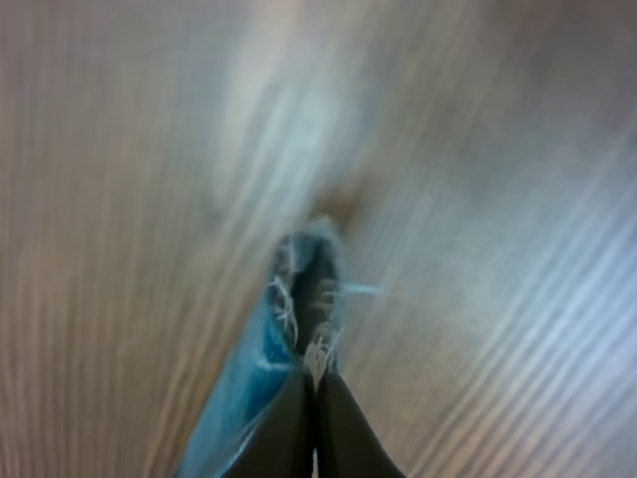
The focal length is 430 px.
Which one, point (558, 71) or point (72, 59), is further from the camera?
point (72, 59)

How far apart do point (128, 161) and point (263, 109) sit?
0.078 meters

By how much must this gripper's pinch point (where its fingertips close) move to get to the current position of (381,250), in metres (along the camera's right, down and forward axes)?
(0.033, -0.029, 0.121)

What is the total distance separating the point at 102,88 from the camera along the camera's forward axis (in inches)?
8.11

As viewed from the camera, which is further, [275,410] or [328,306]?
[328,306]

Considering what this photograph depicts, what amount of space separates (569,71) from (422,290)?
0.116 m

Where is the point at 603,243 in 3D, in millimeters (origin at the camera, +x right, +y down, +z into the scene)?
(131, 2, 198)

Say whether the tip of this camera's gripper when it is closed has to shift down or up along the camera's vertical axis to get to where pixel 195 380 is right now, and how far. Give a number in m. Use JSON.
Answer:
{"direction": "down", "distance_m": 0.055}

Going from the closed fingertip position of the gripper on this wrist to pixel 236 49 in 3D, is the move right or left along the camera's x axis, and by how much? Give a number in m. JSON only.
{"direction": "left", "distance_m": 0.035}

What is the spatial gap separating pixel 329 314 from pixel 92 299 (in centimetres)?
14.5

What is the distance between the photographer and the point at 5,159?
0.230 metres

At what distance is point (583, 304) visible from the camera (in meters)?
0.211

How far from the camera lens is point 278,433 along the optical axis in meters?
0.065

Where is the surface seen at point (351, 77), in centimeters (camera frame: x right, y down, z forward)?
(1.4, -7.0, 18.7)

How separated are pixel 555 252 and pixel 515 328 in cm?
4.5

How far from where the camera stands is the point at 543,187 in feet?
0.630

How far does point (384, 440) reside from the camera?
0.265m

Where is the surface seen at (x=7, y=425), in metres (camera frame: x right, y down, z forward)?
(-0.235, 0.141, 0.319)

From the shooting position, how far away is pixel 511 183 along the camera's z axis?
0.635 ft

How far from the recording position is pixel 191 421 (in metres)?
0.286

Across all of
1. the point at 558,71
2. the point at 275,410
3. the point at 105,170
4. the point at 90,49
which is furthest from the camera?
the point at 105,170

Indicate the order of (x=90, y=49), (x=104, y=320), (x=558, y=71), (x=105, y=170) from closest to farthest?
(x=558, y=71) → (x=90, y=49) → (x=105, y=170) → (x=104, y=320)

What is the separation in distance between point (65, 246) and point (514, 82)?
24.7cm

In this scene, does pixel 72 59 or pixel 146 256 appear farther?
pixel 146 256

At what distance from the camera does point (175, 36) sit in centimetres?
19.2

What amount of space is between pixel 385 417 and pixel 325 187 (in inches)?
5.72

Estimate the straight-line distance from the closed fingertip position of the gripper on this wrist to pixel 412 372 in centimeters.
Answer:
16.1
